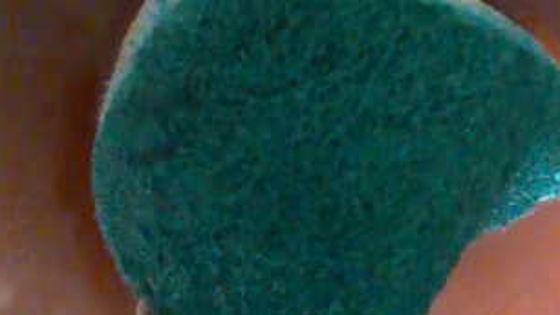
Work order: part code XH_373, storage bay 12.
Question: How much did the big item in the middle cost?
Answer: The photo doesn't show what it cost.

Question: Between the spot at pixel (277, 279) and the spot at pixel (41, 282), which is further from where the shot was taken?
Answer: spot at pixel (41, 282)

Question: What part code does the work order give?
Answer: XH_373

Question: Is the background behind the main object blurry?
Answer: Yes, the background is out of focus.

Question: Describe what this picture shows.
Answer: A close-up of a dark green, rough-textured piece, like a scouring pad or felt, with a curved edge fills most of the view. Behind it is a blurry brown area, with a pinkish area at the lower right and a shiny teal patch at the right edge.

